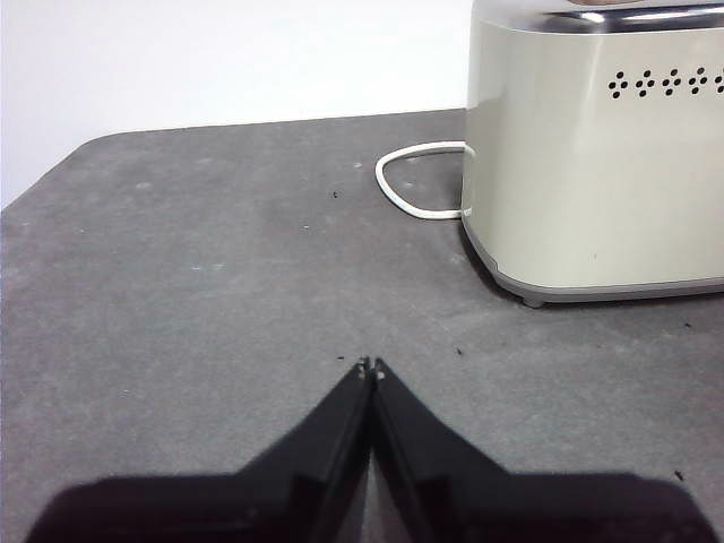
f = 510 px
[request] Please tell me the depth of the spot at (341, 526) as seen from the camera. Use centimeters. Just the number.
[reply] 8.9
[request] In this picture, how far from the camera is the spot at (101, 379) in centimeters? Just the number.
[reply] 31.3
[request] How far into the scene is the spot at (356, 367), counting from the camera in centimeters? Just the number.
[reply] 12.3
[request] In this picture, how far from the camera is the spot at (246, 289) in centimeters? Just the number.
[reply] 38.9
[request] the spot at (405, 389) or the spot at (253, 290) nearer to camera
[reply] spot at (405, 389)
